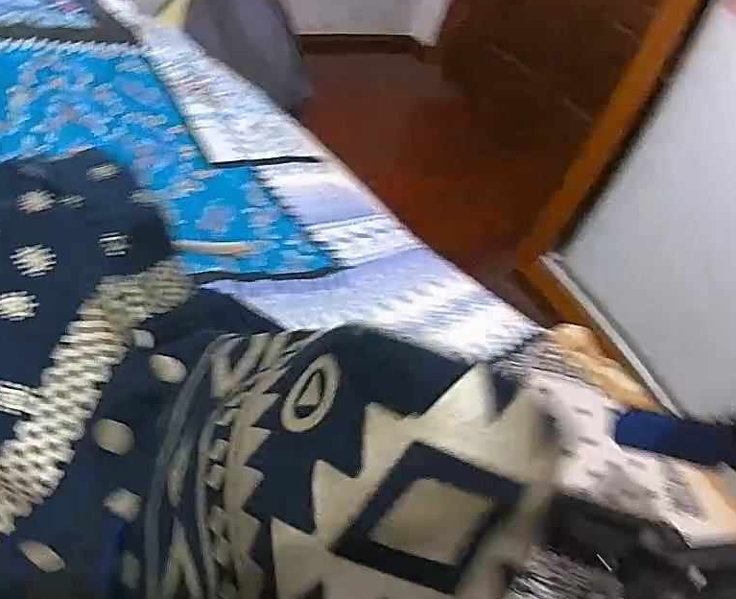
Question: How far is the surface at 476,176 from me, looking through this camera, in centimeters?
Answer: Looking through the camera, the surface at 476,176 is about 163.1 centimeters away.

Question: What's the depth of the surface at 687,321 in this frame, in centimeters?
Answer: The surface at 687,321 sits 105.2 centimeters from the camera.

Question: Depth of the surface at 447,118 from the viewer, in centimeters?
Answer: The surface at 447,118 is at a depth of 182.8 centimeters.

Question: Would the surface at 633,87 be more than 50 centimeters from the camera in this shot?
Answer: yes

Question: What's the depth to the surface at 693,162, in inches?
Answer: The surface at 693,162 is at a depth of 37.7 inches.

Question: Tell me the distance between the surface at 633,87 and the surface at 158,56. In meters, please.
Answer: Straight-line distance, the surface at 633,87 to the surface at 158,56: 0.858 meters.

